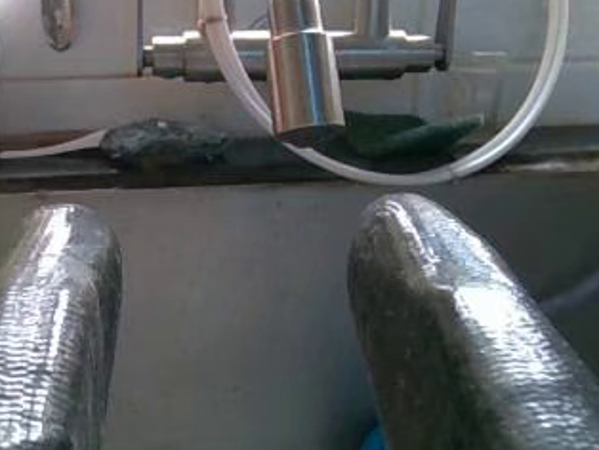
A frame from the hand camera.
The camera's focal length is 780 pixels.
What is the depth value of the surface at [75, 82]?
About 0.477 m.
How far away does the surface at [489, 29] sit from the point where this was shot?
The surface at [489, 29] sits about 0.504 m away.
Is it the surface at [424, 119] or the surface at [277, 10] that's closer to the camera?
Pretty sure it's the surface at [277, 10].
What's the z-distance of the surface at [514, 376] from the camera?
Depth: 0.067 m.
